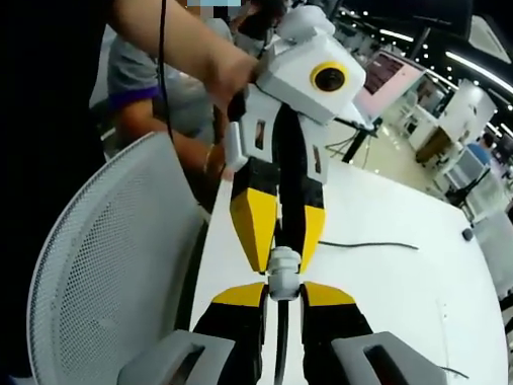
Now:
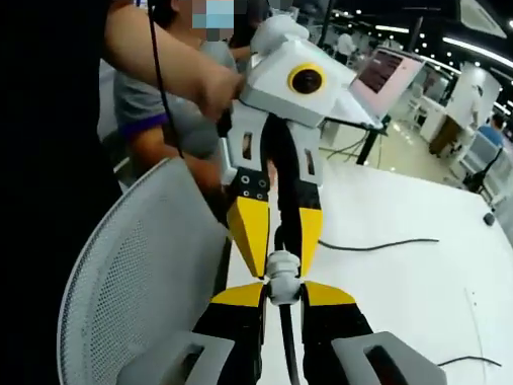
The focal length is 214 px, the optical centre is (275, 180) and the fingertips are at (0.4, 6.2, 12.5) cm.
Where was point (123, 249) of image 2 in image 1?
[99, 222]
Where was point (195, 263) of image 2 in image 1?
[172, 244]
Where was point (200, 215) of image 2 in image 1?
[181, 195]
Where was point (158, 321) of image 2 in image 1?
[131, 299]
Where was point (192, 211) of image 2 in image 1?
[174, 190]
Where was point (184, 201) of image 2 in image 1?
[166, 178]
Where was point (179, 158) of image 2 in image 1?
[165, 133]
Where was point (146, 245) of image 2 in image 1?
[123, 220]
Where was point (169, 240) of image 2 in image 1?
[147, 217]
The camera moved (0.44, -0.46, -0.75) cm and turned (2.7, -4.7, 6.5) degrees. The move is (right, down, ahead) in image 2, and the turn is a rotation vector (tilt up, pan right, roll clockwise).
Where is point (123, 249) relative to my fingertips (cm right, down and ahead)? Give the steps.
Match in image 1: (99, 222)
Lens distortion: too large to triangulate
Depth ≈ 18.7 cm
Right of the camera ≈ -17.0 cm
Down from the camera ≈ 7.8 cm
From the fingertips = (right, down, depth) - fingertips = (-17.0, 7.8, 18.7) - (0.4, 6.2, 12.5) = (-17.4, 1.6, 6.2) cm
If I closed now, would that point be between the fingertips? no
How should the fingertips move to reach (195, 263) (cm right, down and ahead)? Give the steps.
Match in image 1: (172, 244)
Lens distortion: too large to triangulate
Depth ≈ 30.1 cm
Right of the camera ≈ -12.5 cm
Down from the camera ≈ 13.1 cm
From the fingertips = (right, down, depth) - fingertips = (-12.5, 13.1, 30.1) - (0.4, 6.2, 12.5) = (-12.9, 6.9, 17.6) cm
If I closed now, would that point be between the fingertips? no
